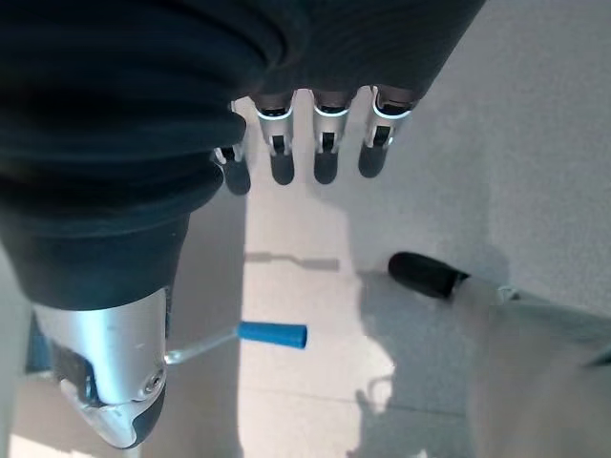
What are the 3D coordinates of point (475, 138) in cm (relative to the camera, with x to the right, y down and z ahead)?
(36.2, -20.5, 59.4)

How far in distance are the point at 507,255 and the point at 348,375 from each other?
0.379 meters

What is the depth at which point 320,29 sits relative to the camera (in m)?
0.058

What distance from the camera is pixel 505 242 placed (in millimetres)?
567

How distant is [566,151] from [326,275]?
0.499 meters

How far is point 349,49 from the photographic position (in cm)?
6.6

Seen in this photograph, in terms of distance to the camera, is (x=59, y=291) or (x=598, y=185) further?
(x=598, y=185)

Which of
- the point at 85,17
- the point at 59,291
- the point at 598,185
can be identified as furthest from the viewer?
the point at 598,185

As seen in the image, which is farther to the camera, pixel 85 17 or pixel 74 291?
pixel 74 291

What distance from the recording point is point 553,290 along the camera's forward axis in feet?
1.773

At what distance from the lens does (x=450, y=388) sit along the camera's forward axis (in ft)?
1.823

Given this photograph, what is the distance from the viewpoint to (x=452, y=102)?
24.15 inches

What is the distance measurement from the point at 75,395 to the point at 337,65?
162 millimetres

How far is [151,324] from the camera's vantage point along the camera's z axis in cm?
9.6

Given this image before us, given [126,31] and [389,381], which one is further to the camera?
[389,381]

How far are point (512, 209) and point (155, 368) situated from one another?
65.3 centimetres

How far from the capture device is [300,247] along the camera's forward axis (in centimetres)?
67.6

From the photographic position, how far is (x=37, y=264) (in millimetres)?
62

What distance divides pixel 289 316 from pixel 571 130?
647mm

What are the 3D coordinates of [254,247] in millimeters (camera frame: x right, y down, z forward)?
(-86, 10, 710)

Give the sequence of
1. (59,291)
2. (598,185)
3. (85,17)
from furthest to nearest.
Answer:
(598,185) > (59,291) > (85,17)

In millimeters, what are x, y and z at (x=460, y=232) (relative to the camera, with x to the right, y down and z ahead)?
(328, -22, 585)
